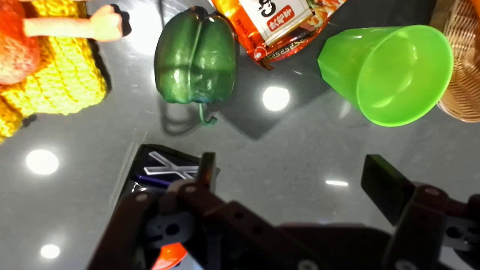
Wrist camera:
In this photo, of the lime-green cup and the green bell pepper, the more distant one is the lime-green cup.
The estimated width of the green bell pepper is 3.1 inches.
Taking depth into account, the green bell pepper at (195, 53) and the lime-green cup at (385, 65) are 7.5 inches apart.
